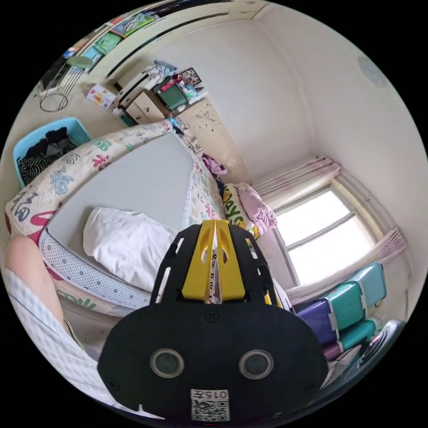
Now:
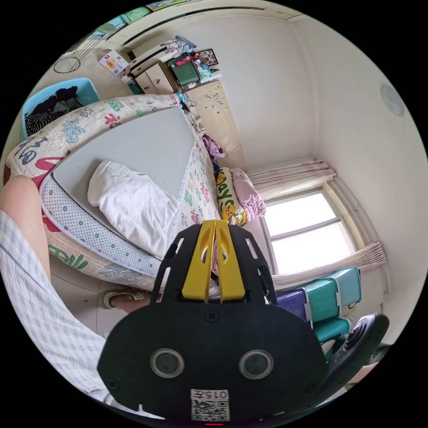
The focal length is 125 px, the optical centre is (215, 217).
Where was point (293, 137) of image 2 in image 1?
[291, 140]
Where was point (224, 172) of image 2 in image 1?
[229, 189]
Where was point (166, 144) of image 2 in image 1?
[163, 173]
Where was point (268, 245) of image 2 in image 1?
[285, 256]
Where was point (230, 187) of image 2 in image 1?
[237, 203]
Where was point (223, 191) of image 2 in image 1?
[231, 209]
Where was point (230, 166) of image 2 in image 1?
[234, 182]
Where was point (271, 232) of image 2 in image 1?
[286, 242]
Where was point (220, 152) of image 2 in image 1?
[222, 169]
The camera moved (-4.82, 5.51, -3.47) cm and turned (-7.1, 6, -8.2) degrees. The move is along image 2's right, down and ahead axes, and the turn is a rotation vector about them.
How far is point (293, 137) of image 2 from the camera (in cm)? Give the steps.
Match in image 1: (291, 140)
Lens distortion: too large to triangulate
Estimated depth ≈ 218.0 cm
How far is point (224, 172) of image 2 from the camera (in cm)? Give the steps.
Match in image 1: (229, 189)
Lens distortion: small
Corrected for the turn = (229, 189) rotated by (7.1, -6, 8.2) degrees = (221, 174)
Parallax in x = 221 - 224 = -3 px, too small to triangulate
Estimated depth ≈ 206.3 cm
